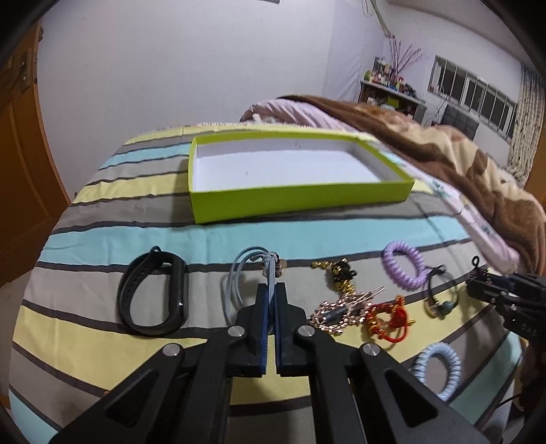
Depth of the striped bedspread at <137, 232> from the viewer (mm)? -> 173 millimetres
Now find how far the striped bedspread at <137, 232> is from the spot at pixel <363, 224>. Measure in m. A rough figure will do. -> 0.23 metres
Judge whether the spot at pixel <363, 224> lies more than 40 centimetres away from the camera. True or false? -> False
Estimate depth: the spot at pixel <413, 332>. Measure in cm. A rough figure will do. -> 13 centimetres
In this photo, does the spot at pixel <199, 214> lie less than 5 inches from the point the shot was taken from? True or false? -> False
